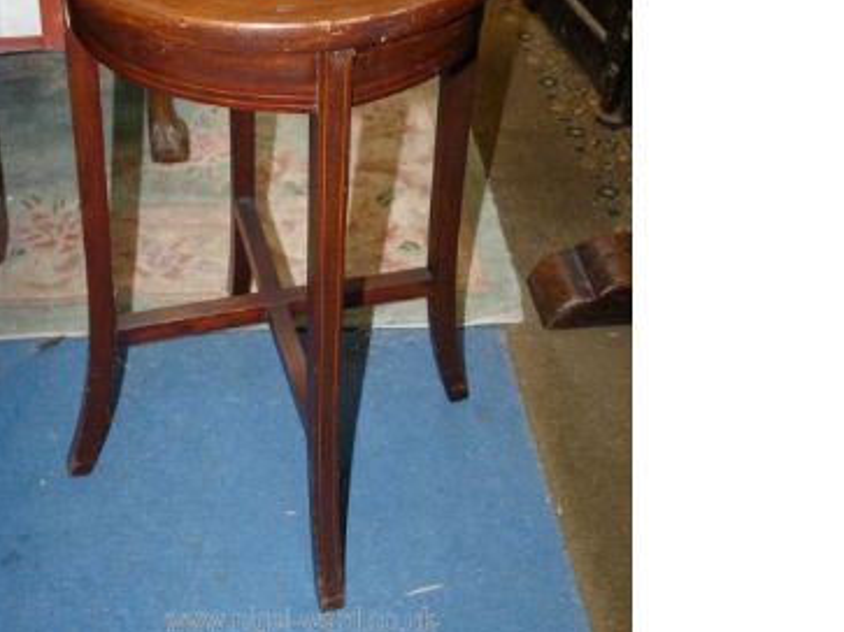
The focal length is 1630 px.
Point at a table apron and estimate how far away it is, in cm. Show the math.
Location: (270, 68)
Endpoints: (84, 45), (470, 54)
Size in the image = sqrt((470 - 84)^2 + (54 - 45)^2) = 386 px
Physical size: about 34.1 cm
Depth = focal length * physical size / size in the image = 1630 * 34.1 / 386 = 144.0 cm
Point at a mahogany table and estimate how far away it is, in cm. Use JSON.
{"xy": [275, 52], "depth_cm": 139.2}
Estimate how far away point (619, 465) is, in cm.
191.4
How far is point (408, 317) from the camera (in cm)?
212.9
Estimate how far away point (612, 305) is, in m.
2.10
